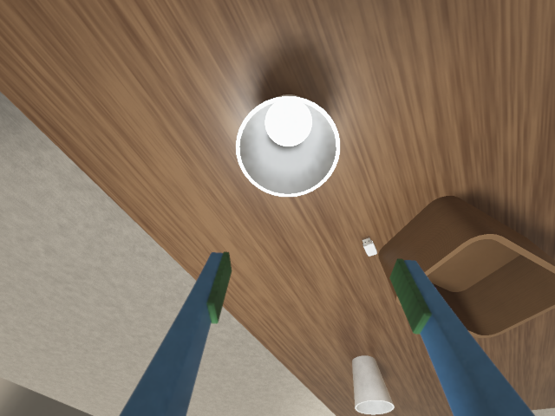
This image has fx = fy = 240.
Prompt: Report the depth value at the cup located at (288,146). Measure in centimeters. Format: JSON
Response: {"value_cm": 29.3}

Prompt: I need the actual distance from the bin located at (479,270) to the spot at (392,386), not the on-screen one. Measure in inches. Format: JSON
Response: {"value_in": 18.0}

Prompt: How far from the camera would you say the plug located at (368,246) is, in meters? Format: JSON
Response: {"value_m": 0.369}

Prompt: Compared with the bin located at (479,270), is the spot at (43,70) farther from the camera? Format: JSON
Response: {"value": false}

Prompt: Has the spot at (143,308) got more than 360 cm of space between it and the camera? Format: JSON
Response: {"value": false}

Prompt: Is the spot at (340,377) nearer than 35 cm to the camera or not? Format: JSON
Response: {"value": false}

